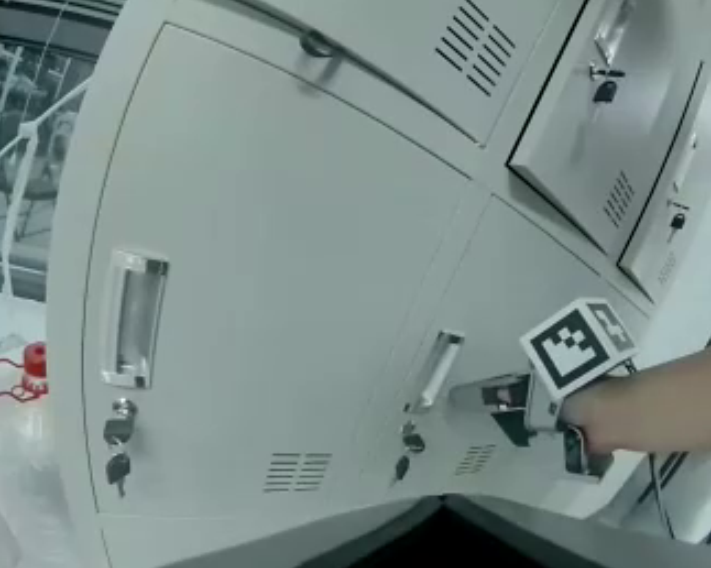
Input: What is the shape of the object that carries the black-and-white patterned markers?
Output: It is shaped like a cube.
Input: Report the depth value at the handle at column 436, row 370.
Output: 35.2cm
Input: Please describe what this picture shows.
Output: A hand holds a gripper device bearing a black-and-white marker in front of pale metal lockers with keys hanging from their locks.
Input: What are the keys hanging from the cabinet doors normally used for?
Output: They are normally used for locking and unlocking the doors.
